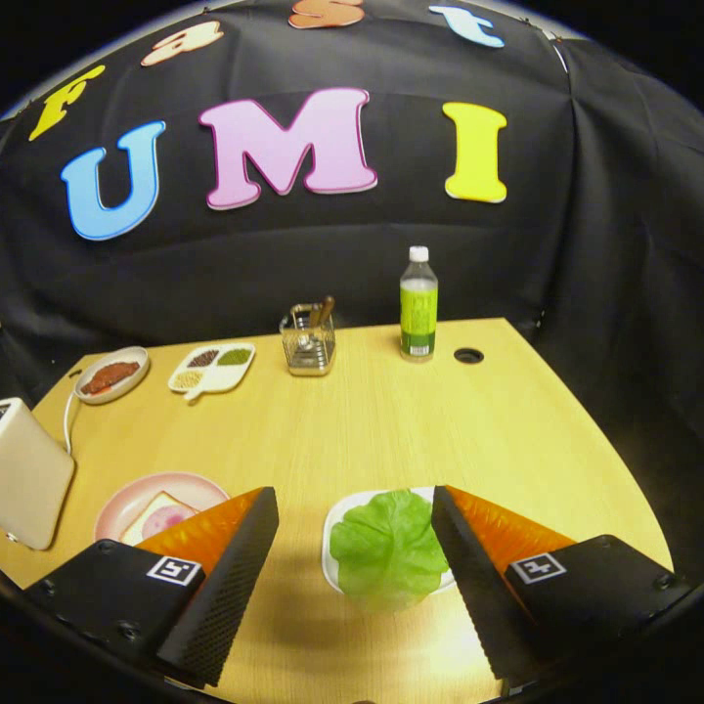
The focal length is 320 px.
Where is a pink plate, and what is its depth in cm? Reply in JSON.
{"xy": [136, 501], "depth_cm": 28.6}
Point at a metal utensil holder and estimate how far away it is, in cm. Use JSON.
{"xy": [307, 341], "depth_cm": 53.9}
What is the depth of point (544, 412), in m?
0.422
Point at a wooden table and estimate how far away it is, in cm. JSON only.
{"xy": [361, 429], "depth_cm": 42.7}
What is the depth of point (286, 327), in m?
0.550
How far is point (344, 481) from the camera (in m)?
0.348
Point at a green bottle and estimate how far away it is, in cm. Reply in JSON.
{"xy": [418, 304], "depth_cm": 50.3}
